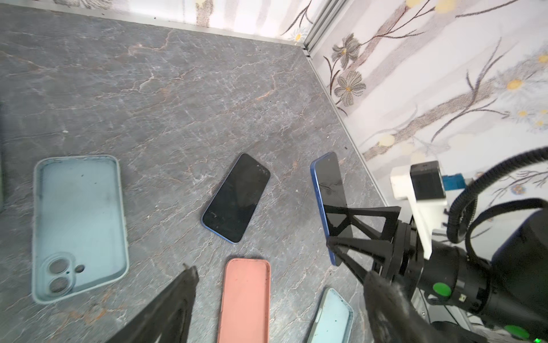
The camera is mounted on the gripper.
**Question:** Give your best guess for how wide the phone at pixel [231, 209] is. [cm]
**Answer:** roughly 7.0cm

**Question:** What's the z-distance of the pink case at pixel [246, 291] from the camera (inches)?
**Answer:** roughly 11.5in

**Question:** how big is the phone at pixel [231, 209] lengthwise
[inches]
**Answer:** roughly 5.6in

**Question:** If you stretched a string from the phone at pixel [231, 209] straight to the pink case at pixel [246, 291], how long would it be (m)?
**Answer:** roughly 0.119m

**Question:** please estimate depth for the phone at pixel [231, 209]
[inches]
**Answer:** roughly 12.5in

